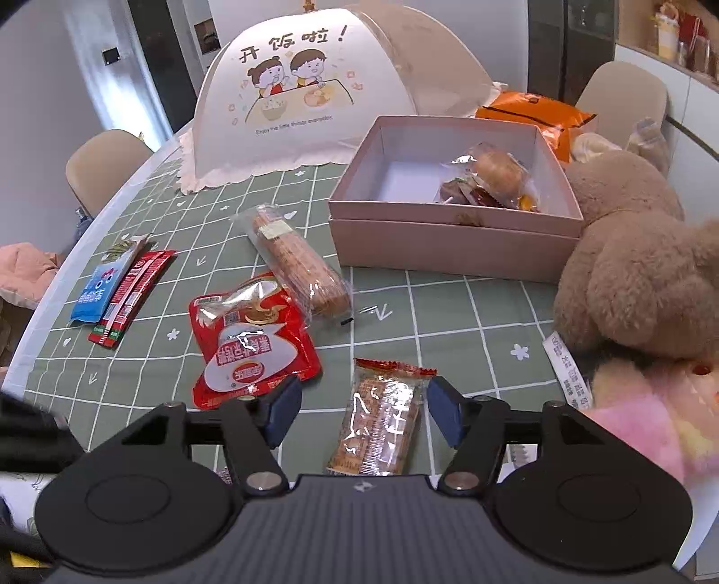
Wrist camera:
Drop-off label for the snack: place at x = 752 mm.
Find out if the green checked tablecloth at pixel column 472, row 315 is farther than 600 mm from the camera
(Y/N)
N
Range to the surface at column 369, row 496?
The surface at column 369, row 496 sits about 52 mm away.
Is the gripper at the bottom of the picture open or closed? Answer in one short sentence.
The gripper is open.
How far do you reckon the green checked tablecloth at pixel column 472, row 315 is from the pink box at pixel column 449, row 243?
Somewhere around 57 mm.
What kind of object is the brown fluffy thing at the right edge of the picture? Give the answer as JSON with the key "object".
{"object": "plush toy"}
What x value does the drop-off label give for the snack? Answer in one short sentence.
The label gives an x value of 752 mm.
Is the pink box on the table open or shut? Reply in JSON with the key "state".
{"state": "open"}
